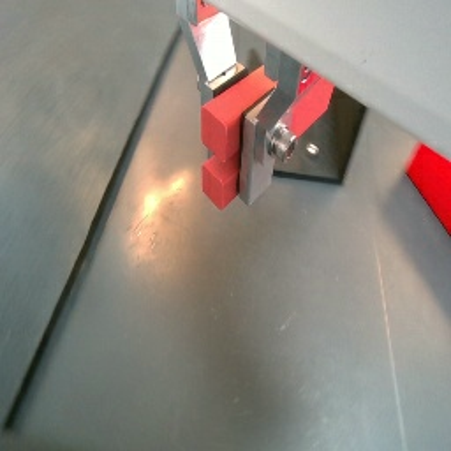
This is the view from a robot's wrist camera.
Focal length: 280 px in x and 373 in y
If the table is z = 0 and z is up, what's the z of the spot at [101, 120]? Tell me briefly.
Its height is 1.2 inches.
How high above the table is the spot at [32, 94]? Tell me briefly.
It's 2.7 inches up.
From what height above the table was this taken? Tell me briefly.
It's 7.9 inches up.
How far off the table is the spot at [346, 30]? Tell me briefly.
Its height is 6.6 inches.
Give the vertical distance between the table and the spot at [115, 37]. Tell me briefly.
Its height is 1.9 inches.
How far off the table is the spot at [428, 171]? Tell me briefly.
It's 0.7 inches up.
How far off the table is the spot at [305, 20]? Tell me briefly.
Its height is 6.6 inches.
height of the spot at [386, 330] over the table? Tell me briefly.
It's 0.0 inches up.
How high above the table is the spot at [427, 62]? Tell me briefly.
It's 6.6 inches up.
